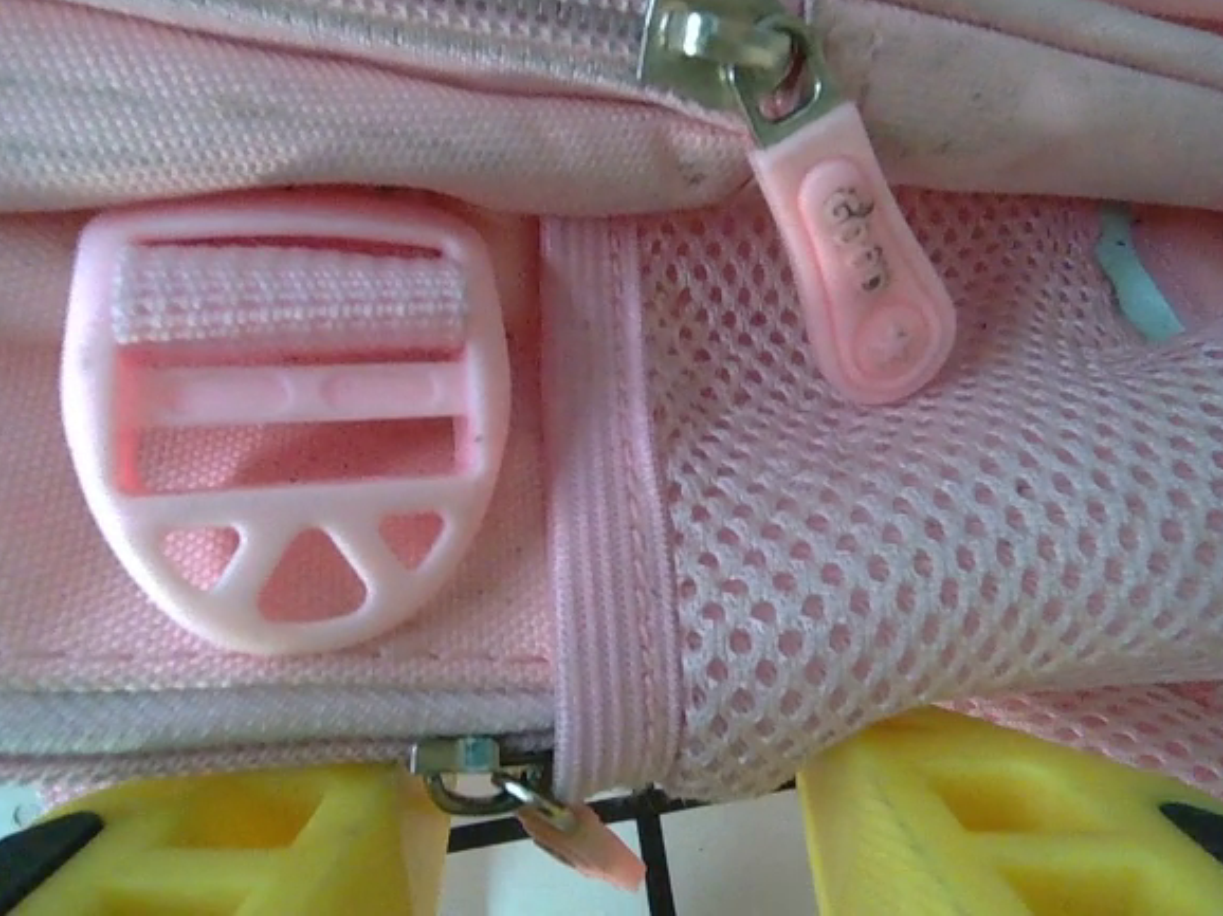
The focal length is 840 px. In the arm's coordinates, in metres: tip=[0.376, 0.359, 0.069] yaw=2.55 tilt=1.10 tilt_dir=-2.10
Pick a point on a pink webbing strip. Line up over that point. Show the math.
Pink webbing strip: at (604, 536)
Spot straight below the gripper: (620, 725)
Gap right in the image ≈ 0.003 m
Gap up in the image ≈ 0.007 m
Image right, in the arm's axes = (cos(yaw), sin(yaw)) = (cos(2.55), sin(2.55)) = (-0.830, 0.558)
Image up, in the arm's axes = (-sin(yaw), cos(yaw)) = (-0.558, -0.830)
Move = gap right × image right + gap up × image up = 0.003 × (-0.830, 0.558) + 0.007 × (-0.558, -0.830) = (-0.006, -0.004) m
Target = tip + move = (0.376, 0.359) + (-0.006, -0.004) = (0.370, 0.355) m
Length of the move = √((-0.006)² + (-0.004)²) = 0.007 m
Lined up before the move (within 0.02 m)? 0.007 < 0.02, so yes
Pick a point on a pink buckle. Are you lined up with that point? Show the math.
Pink buckle: at (286, 419)
Spot straight below the gripper: (620, 725)
Gap right in the image ≈ -0.019 m
Gap up in the image ≈ 0.011 m
Image right, in the arm's axes = (cos(yaw), sin(yaw)) = (cos(2.55), sin(2.55)) = (-0.830, 0.558)
Image up, in the arm's axes = (-sin(yaw), cos(yaw)) = (-0.558, -0.830)
Move = gap right × image right + gap up × image up = -0.019 × (-0.830, 0.558) + 0.011 × (-0.558, -0.830) = (0.010, -0.020) m
Target = tip + move = (0.376, 0.359) + (0.010, -0.020) = (0.386, 0.339) m
Length of the move = √(0.010² + (-0.020)²) = 0.022 m
Lined up (within 0.02 m)? 0.022 ≥ 0.02, so no
